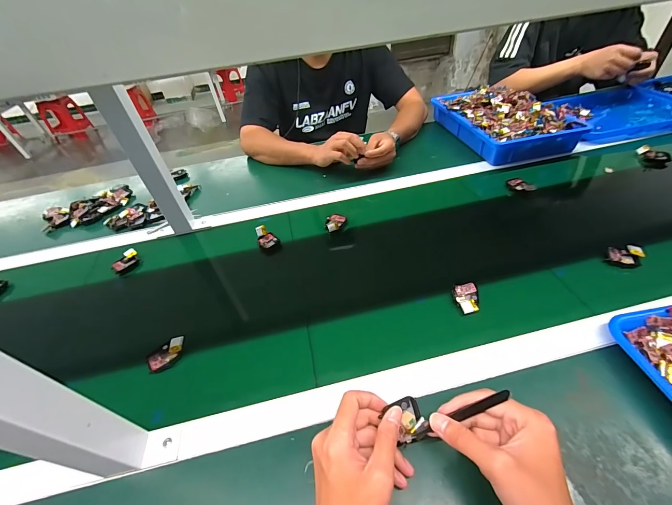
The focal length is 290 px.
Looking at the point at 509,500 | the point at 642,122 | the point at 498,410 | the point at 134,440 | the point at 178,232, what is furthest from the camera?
the point at 642,122

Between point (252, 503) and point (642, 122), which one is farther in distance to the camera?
point (642, 122)

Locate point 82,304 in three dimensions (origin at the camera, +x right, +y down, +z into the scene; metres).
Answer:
(-0.460, 0.094, 0.535)

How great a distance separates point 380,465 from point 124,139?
589mm

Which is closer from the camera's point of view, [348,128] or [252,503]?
[252,503]

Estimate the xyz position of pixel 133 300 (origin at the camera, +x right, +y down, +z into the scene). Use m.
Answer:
(-0.418, 0.099, 0.608)

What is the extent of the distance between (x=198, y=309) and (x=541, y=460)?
2.297 feet

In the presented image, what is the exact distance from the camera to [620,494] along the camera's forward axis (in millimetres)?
287

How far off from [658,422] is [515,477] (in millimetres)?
218

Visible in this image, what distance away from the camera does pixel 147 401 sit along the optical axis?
15.34 inches

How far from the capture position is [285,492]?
0.312m

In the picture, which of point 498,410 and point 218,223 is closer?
point 498,410

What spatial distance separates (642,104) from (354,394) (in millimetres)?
1206

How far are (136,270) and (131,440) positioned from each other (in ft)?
1.189

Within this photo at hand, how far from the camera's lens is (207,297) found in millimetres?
736

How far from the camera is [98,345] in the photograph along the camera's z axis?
0.572 meters

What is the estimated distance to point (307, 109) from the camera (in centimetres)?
91.6

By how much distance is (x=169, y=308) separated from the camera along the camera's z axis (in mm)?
674

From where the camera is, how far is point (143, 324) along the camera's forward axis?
63.5cm

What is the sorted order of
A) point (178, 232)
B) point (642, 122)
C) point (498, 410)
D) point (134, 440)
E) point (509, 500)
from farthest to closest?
point (642, 122) → point (178, 232) → point (134, 440) → point (498, 410) → point (509, 500)

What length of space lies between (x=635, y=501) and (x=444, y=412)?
19.4 cm

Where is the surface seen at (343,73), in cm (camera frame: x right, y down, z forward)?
(2.3, -54.3, 89.4)

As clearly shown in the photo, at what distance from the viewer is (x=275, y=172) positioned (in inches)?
32.98
